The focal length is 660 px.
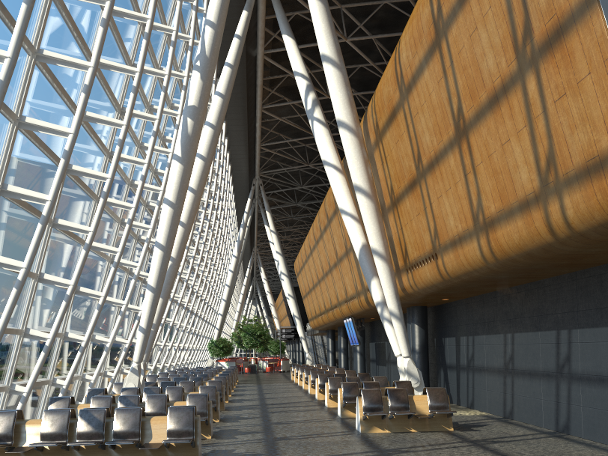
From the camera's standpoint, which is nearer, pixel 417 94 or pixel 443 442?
pixel 443 442

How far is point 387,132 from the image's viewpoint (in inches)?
629

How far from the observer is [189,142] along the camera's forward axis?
17.1m

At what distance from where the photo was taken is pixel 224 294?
162 ft

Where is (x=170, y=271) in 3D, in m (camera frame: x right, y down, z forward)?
(-3.90, 1.26, 19.16)

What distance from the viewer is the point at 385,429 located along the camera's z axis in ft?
42.7

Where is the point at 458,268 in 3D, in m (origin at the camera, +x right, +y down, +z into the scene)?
(3.11, 0.82, 13.39)

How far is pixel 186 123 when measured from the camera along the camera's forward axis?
1708 cm

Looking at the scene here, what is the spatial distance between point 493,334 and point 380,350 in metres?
14.4

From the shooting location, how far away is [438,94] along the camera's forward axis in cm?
1225

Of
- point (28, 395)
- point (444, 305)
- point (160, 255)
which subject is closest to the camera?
point (28, 395)

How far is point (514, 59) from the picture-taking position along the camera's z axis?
928 cm

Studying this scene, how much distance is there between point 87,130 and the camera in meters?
14.3

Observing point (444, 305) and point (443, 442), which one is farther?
point (444, 305)

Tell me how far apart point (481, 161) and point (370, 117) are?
651 centimetres

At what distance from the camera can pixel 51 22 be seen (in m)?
11.4

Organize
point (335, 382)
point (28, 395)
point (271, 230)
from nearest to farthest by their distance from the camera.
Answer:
point (28, 395) → point (335, 382) → point (271, 230)

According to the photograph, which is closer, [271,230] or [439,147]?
[439,147]

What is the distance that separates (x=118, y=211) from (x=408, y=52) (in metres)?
9.18

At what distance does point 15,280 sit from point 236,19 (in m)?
16.7

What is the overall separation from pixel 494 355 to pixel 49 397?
10.9 m

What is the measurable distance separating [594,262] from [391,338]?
866 cm

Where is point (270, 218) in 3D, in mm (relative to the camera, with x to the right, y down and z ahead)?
(-2486, -691, 49558)
